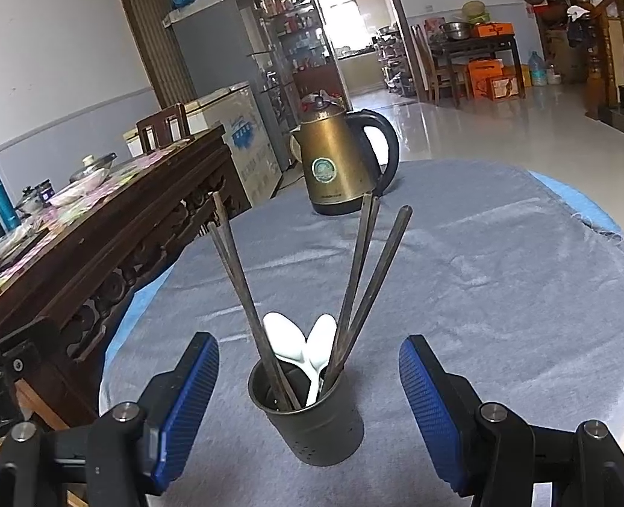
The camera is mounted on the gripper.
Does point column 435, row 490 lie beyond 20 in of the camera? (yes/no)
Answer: no
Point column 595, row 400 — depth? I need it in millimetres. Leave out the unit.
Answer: 250
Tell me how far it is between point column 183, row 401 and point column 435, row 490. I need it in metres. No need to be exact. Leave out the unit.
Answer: 0.26
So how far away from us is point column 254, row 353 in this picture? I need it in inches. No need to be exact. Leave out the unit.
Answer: 19
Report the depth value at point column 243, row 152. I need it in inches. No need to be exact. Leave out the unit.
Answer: 91
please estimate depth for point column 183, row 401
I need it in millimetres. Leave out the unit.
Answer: 90
